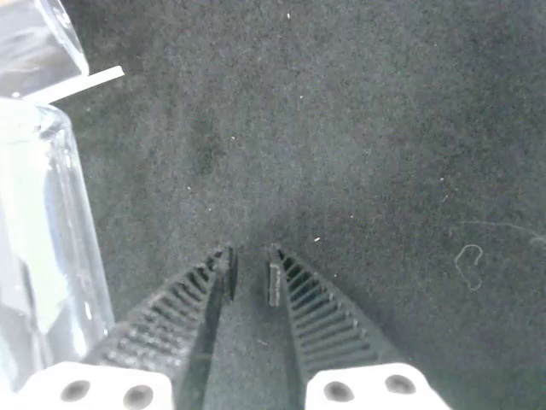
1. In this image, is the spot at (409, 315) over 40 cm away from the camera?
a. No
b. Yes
a.
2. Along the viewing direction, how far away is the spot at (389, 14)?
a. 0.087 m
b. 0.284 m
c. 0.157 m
c.
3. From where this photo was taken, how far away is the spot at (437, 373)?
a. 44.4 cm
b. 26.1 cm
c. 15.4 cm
c.
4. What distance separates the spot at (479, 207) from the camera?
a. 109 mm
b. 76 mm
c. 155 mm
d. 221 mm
c.
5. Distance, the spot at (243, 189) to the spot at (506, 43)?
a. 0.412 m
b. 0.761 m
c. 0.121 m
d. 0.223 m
c.
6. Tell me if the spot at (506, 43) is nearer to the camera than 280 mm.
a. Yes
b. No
a.
